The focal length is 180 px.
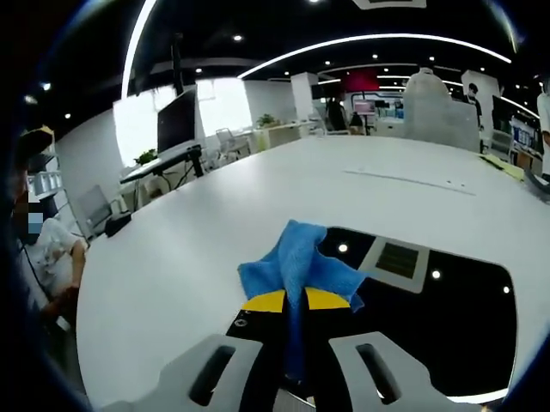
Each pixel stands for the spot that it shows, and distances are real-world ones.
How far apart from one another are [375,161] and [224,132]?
395.2 centimetres

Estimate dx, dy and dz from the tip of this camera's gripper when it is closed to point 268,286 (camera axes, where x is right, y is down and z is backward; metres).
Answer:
(-0.026, 0.002, -0.003)

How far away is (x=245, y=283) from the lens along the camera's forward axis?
0.135 m

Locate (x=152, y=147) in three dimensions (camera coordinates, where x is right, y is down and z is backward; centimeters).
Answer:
(-304.0, -144.7, -307.7)

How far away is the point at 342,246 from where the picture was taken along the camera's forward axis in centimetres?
16.8

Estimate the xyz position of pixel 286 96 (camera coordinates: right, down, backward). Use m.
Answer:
(-0.019, -4.145, -5.618)

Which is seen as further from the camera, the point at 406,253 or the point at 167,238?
the point at 167,238

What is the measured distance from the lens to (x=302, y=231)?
5.91 inches

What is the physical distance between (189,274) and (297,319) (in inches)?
5.55

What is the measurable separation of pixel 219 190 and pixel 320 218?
27.0 centimetres

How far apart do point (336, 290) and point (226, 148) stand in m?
4.020

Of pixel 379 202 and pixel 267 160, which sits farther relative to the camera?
pixel 267 160

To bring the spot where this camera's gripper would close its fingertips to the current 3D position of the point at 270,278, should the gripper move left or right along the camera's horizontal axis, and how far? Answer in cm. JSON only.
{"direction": "left", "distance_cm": 2.4}

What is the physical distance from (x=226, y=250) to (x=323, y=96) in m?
3.893

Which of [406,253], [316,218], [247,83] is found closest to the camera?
[406,253]

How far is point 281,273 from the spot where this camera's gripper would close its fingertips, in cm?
1.8

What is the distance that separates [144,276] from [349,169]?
1.394ft

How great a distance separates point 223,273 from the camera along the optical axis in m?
0.168

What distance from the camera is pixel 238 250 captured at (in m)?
0.198

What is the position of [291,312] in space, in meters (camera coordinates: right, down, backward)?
(0.003, 0.058, -0.092)

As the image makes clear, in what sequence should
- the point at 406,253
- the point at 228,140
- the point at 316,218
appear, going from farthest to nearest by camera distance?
the point at 228,140
the point at 316,218
the point at 406,253

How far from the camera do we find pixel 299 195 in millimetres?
300

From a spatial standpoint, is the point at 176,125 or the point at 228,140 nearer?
the point at 176,125

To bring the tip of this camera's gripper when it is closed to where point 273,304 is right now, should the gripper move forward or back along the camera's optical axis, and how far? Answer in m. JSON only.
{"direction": "back", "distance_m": 0.041}

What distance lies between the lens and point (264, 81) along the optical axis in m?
4.867

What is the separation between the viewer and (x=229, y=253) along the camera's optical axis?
0.638ft

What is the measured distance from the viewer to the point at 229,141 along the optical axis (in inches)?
141.68
